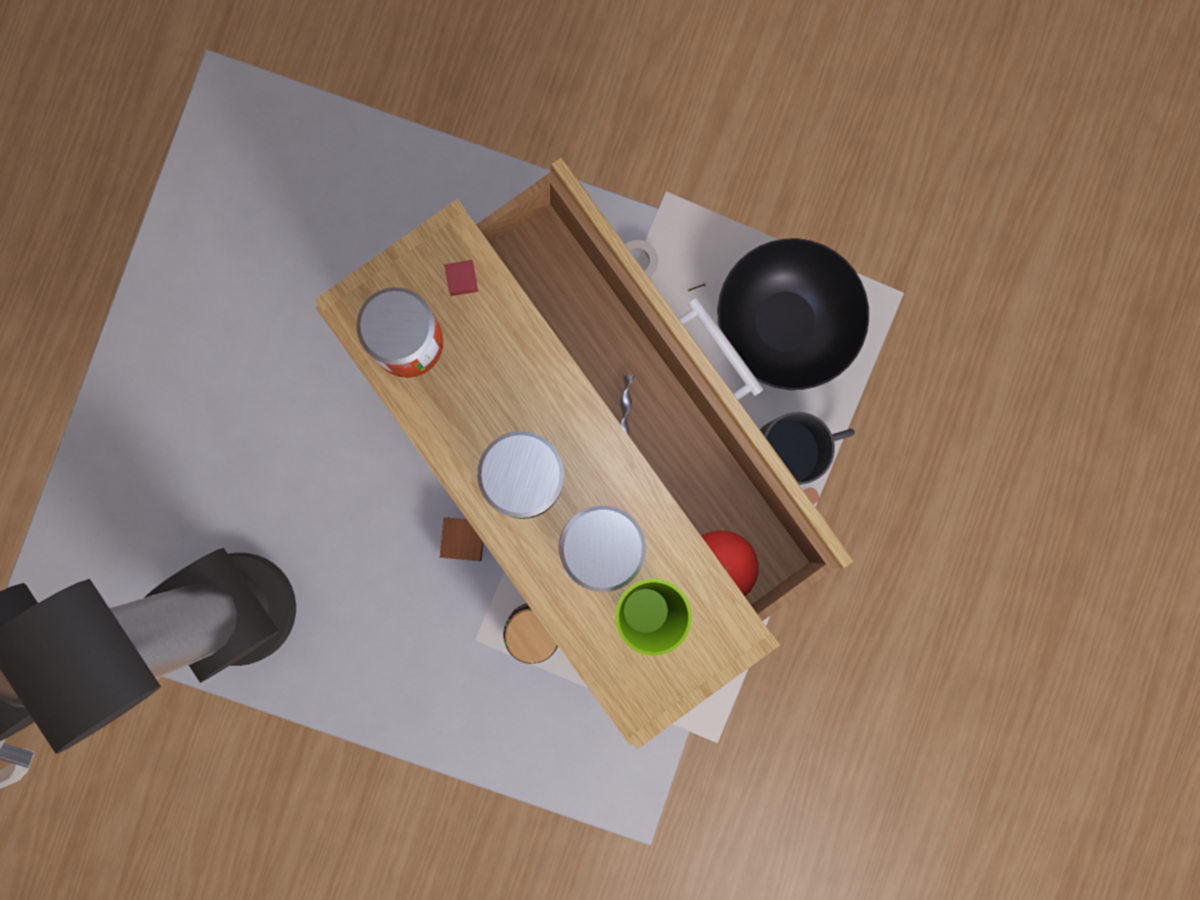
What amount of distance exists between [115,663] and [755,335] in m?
0.965

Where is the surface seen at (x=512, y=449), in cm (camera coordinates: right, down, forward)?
(-7.4, 0.0, 135.0)

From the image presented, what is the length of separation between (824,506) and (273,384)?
1264 millimetres

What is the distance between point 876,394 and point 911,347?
0.111 metres

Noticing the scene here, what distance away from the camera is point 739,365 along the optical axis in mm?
1543

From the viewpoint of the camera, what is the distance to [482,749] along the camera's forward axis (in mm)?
2019

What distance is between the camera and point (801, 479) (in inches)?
80.52

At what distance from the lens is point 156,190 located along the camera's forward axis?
204.4 centimetres

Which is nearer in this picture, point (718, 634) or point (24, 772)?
point (718, 634)

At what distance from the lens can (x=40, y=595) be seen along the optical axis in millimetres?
2012

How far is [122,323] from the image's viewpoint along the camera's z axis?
2033mm

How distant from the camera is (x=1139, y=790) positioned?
2.953 m

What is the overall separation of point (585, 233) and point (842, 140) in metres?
1.598

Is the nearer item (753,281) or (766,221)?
(753,281)

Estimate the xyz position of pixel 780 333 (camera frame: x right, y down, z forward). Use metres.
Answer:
(0.234, -0.151, 2.055)

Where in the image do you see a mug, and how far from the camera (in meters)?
(803, 444), 2.048 meters

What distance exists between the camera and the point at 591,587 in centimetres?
134.7

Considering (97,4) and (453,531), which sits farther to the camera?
(97,4)
